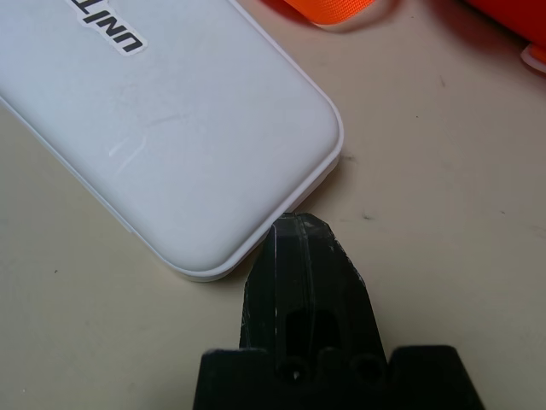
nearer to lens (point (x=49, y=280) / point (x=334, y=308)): point (x=334, y=308)
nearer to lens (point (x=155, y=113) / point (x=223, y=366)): point (x=223, y=366)
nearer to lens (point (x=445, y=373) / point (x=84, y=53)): point (x=445, y=373)
